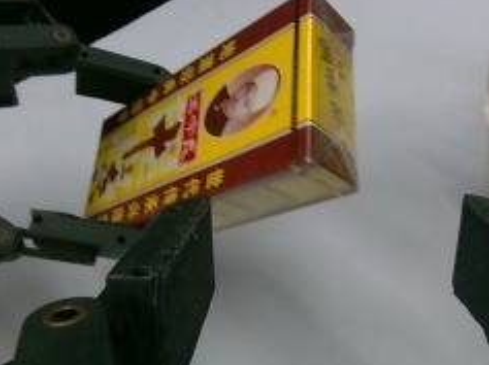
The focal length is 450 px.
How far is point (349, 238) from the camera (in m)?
0.233
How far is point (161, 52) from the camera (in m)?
0.390
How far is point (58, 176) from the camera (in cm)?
31.1
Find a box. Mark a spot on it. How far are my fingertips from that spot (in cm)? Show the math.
Where the fingertips would meet: pixel (333, 231), depth ≈ 11.2 cm
Box: pixel (234, 137), depth ≈ 13.3 cm
Forward = object depth - fingertip depth = 13.3 - 11.2 = 2.1 cm
Right of the fingertips ≈ -2.8 cm
Down from the fingertips ≈ -2.7 cm
Distance = sqrt(forward^2 + right^2 + down^2) = sqrt(2.1^2 + (-2.8)^2 + (-2.7)^2) = 4.4 cm
